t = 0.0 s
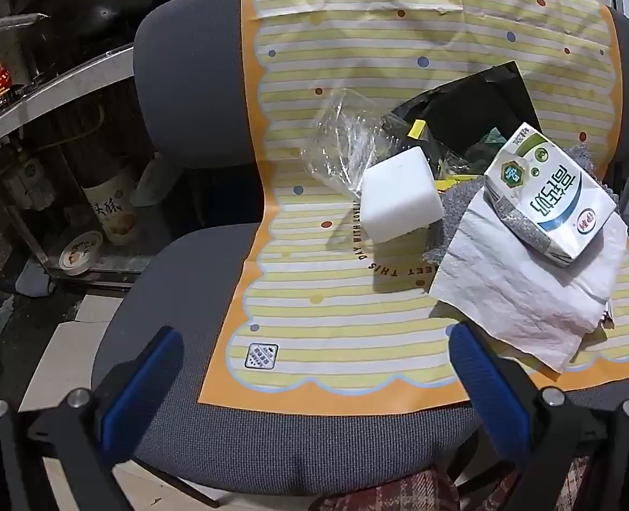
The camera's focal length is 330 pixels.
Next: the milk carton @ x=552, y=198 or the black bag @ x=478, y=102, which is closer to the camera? milk carton
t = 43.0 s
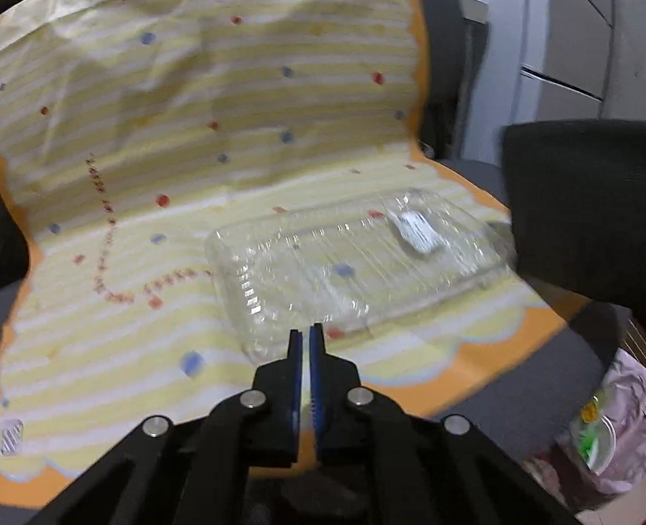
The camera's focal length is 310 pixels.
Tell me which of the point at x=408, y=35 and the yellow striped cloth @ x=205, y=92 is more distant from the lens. point at x=408, y=35
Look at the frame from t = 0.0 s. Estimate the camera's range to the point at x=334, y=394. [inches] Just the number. 10.4
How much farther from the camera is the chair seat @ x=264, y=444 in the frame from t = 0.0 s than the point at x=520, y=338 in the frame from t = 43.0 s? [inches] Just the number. 2.2
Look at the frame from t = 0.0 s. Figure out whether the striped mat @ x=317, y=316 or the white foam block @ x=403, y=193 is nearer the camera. white foam block
